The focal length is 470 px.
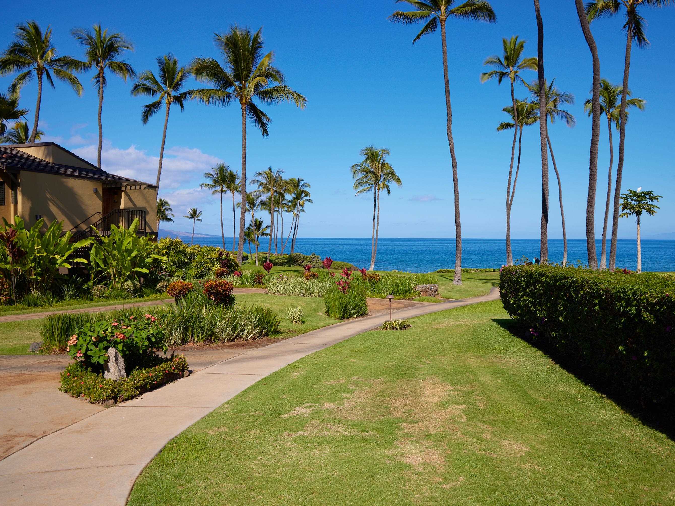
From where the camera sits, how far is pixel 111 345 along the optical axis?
7.68 metres

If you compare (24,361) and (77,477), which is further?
(24,361)

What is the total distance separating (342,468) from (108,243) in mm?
17104

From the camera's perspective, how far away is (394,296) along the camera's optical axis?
22180 millimetres

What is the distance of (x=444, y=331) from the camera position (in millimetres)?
12837

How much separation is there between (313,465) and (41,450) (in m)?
3.08

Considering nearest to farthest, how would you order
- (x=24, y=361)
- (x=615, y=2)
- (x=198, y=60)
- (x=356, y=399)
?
(x=356, y=399)
(x=24, y=361)
(x=615, y=2)
(x=198, y=60)

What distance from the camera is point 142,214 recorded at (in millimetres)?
28414

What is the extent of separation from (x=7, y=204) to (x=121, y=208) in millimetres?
6278

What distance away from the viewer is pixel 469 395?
7218mm

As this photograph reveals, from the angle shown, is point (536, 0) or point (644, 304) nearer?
point (644, 304)

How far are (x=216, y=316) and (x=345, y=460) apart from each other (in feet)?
27.1

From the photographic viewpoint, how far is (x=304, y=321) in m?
15.5

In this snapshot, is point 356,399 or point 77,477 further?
point 356,399

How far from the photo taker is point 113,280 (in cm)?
1888

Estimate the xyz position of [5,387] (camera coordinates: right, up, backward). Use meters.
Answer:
(-5.35, -2.17, -7.71)

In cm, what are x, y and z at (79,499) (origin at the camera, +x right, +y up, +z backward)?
(-229, -219, -422)

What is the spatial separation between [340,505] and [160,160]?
138 ft

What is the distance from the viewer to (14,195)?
22619 millimetres

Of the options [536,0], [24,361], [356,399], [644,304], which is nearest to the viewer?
[644,304]

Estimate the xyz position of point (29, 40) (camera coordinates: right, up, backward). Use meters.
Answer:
(-21.13, 14.62, -32.78)

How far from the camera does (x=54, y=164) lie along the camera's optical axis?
2744cm

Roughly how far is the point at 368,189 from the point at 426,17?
957 inches
